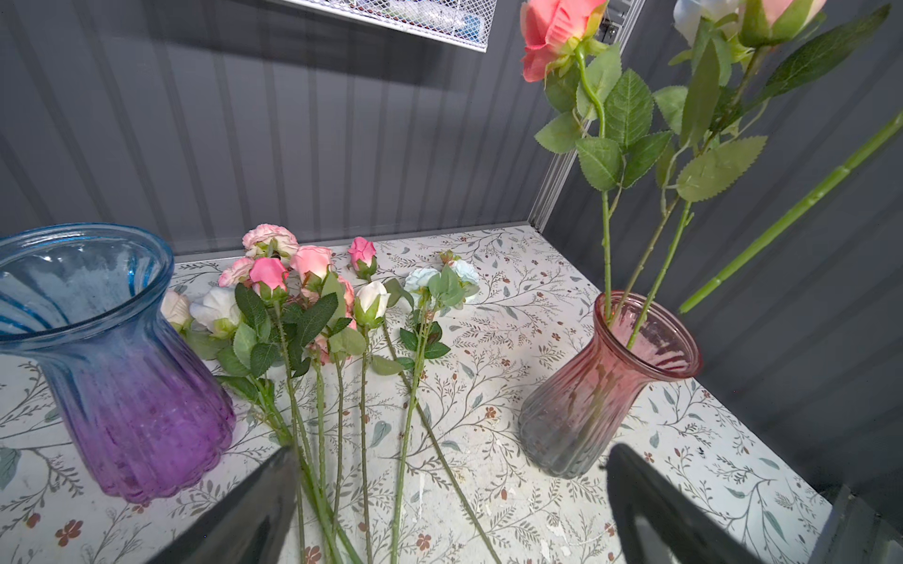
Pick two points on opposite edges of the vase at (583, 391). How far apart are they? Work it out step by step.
Real size ≈ 22.3 cm
Opposite edges: (522, 446), (671, 314)
Size in the image = sqrt((671 - 522)^2 + (446 - 314)^2) = 199 px
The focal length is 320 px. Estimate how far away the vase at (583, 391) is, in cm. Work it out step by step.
Depth = focal length * real size / size in the image = 320 * 22.3 / 199 = 35.9 cm
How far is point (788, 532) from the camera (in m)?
0.412
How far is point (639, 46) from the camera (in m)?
0.640
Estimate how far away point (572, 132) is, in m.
0.305
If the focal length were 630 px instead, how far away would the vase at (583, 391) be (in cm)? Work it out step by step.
Depth = focal length * real size / size in the image = 630 * 22.3 / 199 = 70.6 cm
